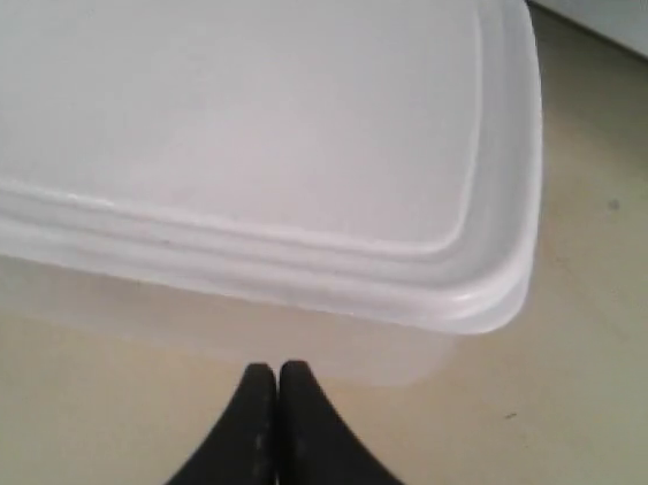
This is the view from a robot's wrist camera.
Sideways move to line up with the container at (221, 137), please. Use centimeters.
left by 1.3
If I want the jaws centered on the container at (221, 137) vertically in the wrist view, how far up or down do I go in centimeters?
up by 4.9
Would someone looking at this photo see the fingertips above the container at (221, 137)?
Nope.
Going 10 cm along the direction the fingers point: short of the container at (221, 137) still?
Nope.
